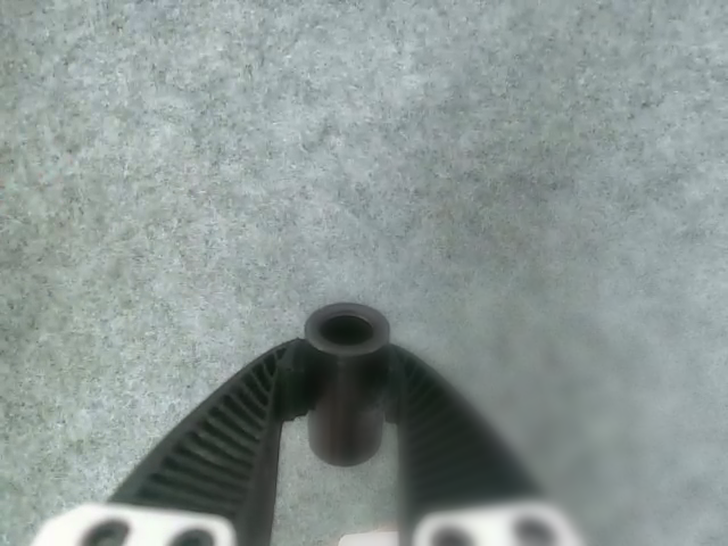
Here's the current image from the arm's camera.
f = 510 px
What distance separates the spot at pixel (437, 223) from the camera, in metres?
0.237 m.
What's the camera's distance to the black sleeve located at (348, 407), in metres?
0.121 m.
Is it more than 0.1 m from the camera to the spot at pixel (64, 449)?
Yes.
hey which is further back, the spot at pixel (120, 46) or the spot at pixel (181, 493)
The spot at pixel (120, 46).
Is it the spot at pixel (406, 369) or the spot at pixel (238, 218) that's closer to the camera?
The spot at pixel (406, 369).
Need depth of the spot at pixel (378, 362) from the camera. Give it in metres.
0.118 m.
